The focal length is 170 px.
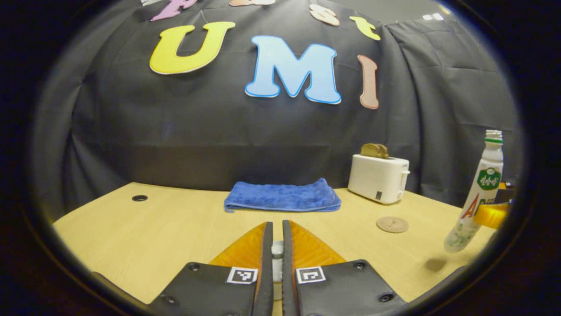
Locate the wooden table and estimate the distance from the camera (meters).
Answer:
[150, 240], 0.215 meters

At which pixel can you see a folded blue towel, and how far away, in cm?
[282,196], 50.3 cm

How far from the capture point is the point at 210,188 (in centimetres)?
57.1

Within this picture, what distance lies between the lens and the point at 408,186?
68.0 centimetres

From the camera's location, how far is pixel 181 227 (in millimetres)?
304

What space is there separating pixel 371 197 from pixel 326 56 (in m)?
0.682

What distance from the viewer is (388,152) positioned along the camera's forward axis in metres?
0.721

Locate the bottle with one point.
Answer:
(479,193)

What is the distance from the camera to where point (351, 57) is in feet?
2.002

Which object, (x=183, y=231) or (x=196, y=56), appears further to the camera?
(x=196, y=56)

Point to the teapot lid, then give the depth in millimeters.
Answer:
[277, 250], 88 millimeters

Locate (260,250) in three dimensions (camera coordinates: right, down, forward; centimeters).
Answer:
(-1.2, 6.7, 8.9)

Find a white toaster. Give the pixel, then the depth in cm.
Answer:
(379,177), 48.9 cm

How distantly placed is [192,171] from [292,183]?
0.385 m

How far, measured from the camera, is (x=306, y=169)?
2.060 ft

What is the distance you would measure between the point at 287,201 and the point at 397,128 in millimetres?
720

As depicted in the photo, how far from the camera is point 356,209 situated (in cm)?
46.6

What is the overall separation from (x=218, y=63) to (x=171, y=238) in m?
0.642

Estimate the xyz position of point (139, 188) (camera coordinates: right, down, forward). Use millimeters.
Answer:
(-555, 147, 460)

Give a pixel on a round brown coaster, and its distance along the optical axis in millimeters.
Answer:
(392, 224), 330 millimeters

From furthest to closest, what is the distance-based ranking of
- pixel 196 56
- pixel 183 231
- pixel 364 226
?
1. pixel 196 56
2. pixel 364 226
3. pixel 183 231

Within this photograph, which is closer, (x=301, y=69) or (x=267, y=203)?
(x=267, y=203)

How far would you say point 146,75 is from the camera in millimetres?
403
